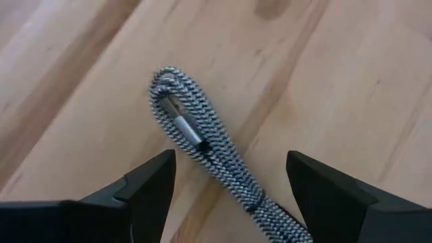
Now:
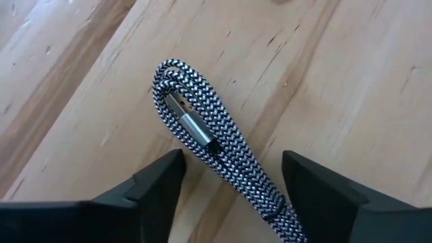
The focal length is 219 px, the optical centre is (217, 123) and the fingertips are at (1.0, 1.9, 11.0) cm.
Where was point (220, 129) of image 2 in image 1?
[210, 131]
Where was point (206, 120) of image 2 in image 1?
[198, 122]
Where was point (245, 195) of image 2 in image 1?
[230, 189]
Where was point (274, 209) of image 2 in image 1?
[255, 202]
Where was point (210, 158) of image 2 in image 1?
[200, 156]
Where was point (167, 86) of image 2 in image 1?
[163, 90]
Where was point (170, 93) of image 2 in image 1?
[166, 97]
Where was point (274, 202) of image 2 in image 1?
[255, 196]
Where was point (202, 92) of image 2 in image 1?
[196, 97]
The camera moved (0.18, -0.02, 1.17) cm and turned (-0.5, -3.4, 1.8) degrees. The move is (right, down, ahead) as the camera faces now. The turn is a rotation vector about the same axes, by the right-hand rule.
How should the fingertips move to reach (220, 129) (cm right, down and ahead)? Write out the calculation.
Same point in image 1: (210, 131)
Lens distortion: small
Without the rotation = (210, 131) rotated by (0.5, 3.4, -1.8) degrees = (223, 129)
Parallax in x = 223 - 220 = 3 px, too small to triangulate
Depth ≈ 9.1 cm
Right of the camera = (x - centre x) · depth / focal length = (220 - 217) · 9.1 / 219 = 0.1 cm
Down from the camera = (y - centre y) · depth / focal length = (129 - 123) · 9.1 / 219 = 0.2 cm
Offset = (right, down, depth) - fingertips = (0.1, 0.2, 9.1) - (1.0, 1.9, 11.0) = (-0.9, -1.7, -1.9) cm
Between the fingers? no
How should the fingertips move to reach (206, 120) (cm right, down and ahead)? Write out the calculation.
Same point in image 1: (198, 122)
Lens distortion: small
Without the rotation = (198, 122) rotated by (0.5, 3.4, -1.8) degrees = (211, 120)
Parallax in x = 211 - 206 = 5 px, too small to triangulate
Depth ≈ 9.1 cm
Right of the camera = (x - centre x) · depth / focal length = (206 - 217) · 9.1 / 219 = -0.5 cm
Down from the camera = (y - centre y) · depth / focal length = (120 - 123) · 9.1 / 219 = -0.1 cm
Offset = (right, down, depth) - fingertips = (-0.5, -0.1, 9.1) - (1.0, 1.9, 11.0) = (-1.5, -2.0, -1.9) cm
Between the fingers? no
